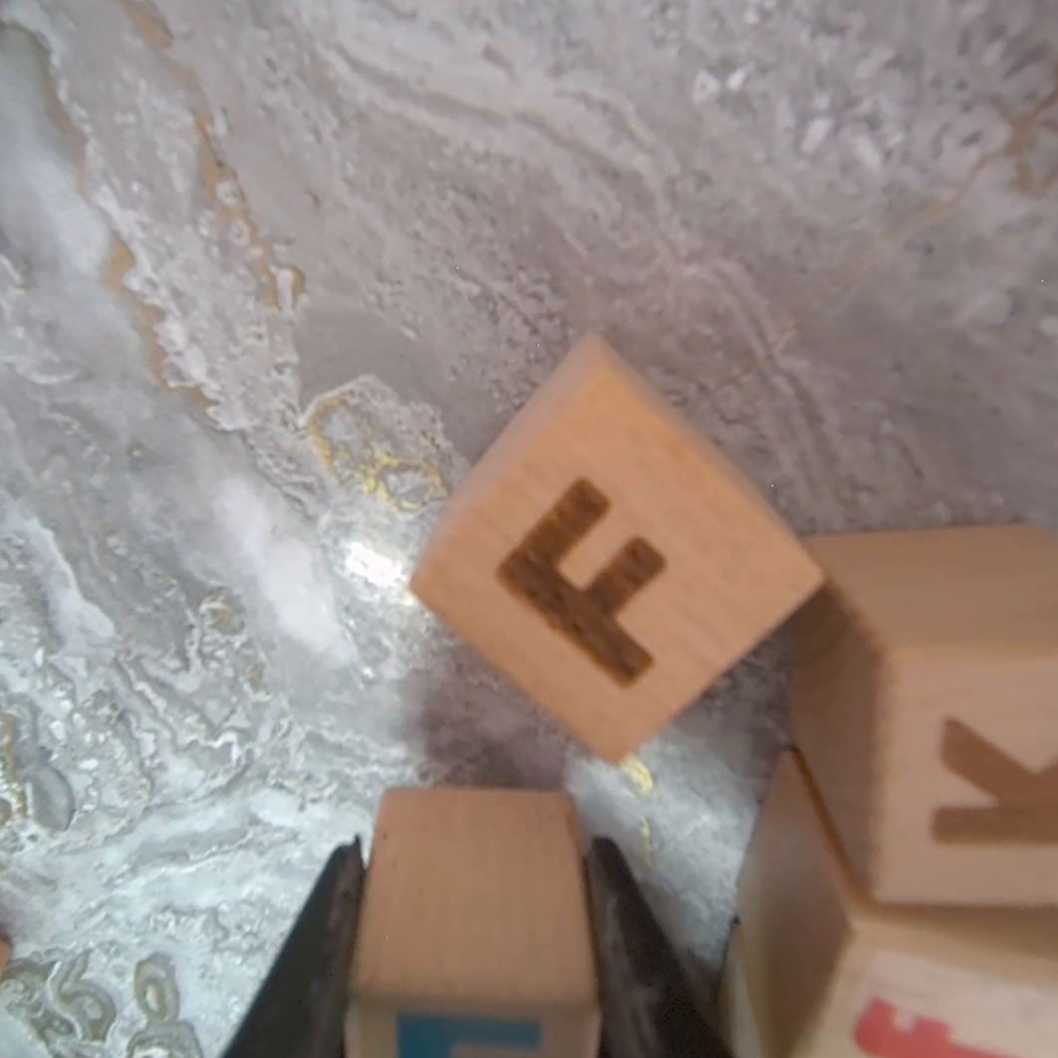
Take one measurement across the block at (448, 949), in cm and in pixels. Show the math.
True span ≈ 2.7 cm
Edges: (355, 949), (593, 949)
Apparent span = 593 - 355 = 238 px
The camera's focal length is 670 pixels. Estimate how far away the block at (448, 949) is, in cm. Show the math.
Depth = focal length × true span / apparent span = 670 × 2.7 / 238 = 7.6 cm
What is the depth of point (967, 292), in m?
0.081
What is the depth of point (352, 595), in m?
0.106
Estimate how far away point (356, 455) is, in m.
0.099
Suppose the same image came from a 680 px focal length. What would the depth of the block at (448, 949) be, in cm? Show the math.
Depth = focal length × true span / apparent span = 680 × 2.7 / 238 = 7.7 cm
